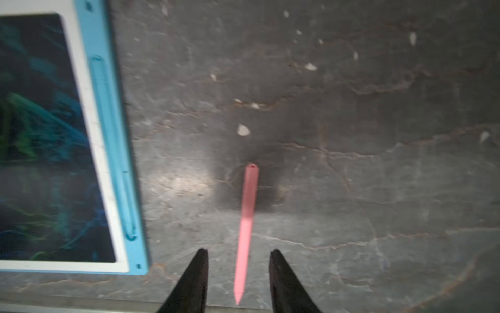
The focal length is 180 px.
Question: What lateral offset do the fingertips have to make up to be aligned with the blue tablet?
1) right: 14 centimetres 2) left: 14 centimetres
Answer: 2

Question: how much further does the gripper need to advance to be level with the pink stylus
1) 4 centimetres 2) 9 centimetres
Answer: 1

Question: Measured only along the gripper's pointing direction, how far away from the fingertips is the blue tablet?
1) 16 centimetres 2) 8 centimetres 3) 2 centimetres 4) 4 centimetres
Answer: 4

